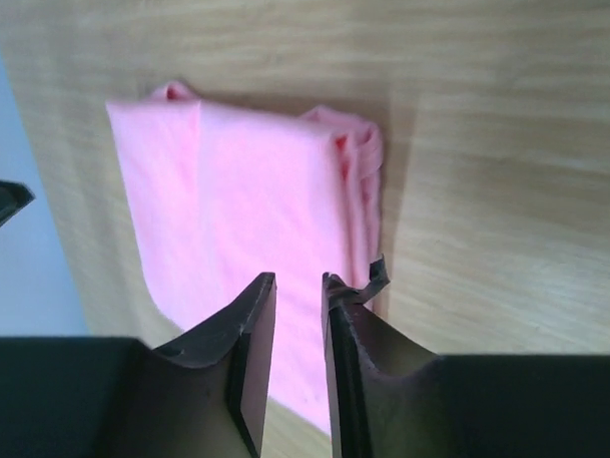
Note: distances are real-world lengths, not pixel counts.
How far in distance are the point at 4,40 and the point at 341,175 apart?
1.844 feet

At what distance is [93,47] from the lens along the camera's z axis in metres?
0.347

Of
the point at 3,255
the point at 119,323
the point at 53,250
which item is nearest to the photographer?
the point at 119,323

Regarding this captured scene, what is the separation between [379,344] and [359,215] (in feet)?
0.378

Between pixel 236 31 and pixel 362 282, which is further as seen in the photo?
pixel 236 31

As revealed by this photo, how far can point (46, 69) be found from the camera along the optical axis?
0.442 m

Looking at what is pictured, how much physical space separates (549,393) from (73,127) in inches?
20.44

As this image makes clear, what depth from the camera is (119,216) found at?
0.440 m

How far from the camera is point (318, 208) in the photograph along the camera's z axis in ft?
0.640

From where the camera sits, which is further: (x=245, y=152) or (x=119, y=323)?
(x=119, y=323)

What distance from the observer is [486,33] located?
0.465ft

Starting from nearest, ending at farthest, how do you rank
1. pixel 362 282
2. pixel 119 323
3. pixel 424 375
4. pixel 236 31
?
pixel 424 375, pixel 362 282, pixel 236 31, pixel 119 323

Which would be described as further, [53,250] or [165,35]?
[53,250]

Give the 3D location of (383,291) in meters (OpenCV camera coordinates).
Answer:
(0.043, 0.034, 0.216)

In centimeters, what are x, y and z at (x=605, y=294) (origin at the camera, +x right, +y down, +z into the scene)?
(11.1, 2.4, 14.4)

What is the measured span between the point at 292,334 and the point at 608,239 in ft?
0.578

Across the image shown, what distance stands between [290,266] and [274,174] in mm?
54

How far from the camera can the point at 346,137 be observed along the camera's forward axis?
0.578 feet

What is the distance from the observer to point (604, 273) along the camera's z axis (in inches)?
5.58

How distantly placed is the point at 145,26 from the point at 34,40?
0.249 metres

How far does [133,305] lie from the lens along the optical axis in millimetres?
514

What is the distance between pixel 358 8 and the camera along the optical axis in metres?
0.171

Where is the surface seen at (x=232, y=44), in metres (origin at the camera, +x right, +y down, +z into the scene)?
(-0.042, -0.108, 0.230)
